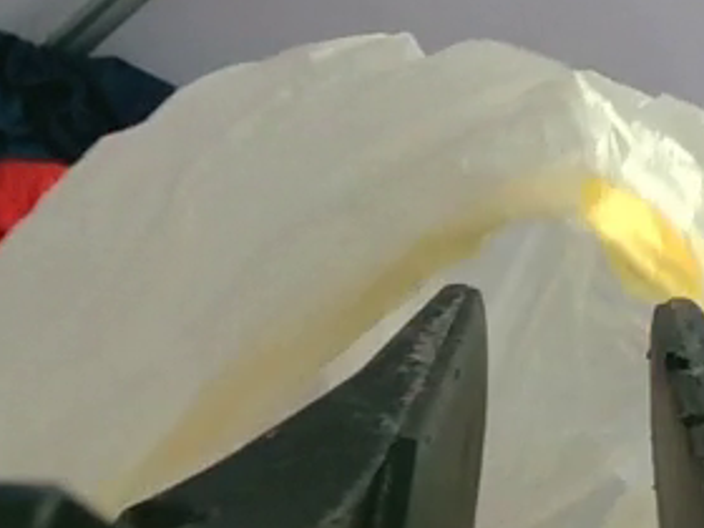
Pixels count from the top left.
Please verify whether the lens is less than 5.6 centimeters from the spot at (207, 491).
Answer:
No.
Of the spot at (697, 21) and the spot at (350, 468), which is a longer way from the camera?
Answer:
The spot at (697, 21).
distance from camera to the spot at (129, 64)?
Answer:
109.9 centimeters.
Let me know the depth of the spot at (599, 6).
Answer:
92.5 centimeters.
